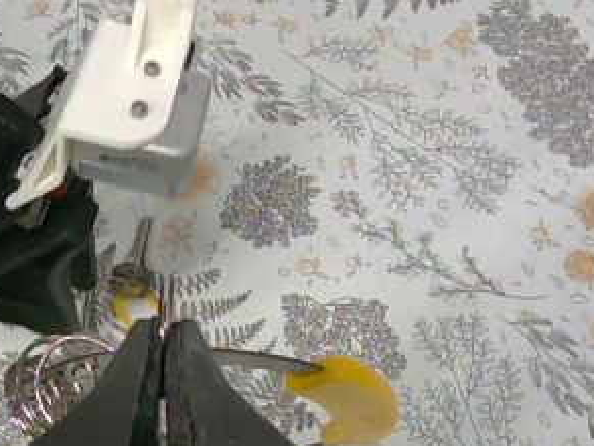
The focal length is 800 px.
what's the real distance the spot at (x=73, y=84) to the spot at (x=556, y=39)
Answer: 37.9 centimetres
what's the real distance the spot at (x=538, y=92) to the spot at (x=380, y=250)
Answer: 15.1 centimetres
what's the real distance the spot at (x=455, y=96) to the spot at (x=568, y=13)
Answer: 10.4 centimetres
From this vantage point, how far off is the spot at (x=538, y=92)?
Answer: 52.6 centimetres
